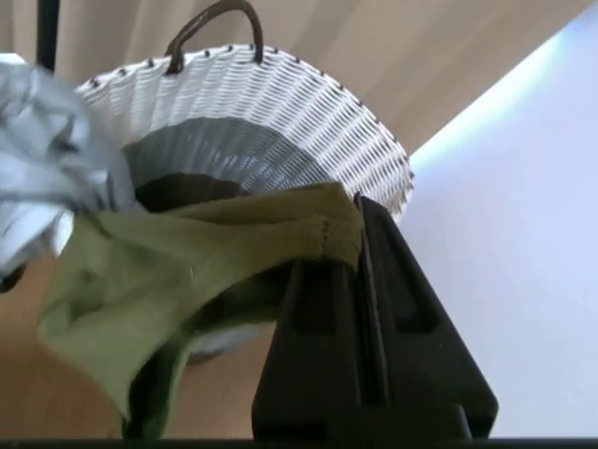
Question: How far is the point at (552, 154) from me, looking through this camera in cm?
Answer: 63.9 centimeters, roughly.

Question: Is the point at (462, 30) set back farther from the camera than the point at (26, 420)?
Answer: yes

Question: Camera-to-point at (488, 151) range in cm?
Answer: Depth: 73.7 centimeters.

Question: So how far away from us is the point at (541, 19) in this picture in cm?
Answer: Depth: 64.0 centimeters.

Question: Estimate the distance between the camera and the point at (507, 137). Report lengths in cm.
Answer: 70.9 centimeters.

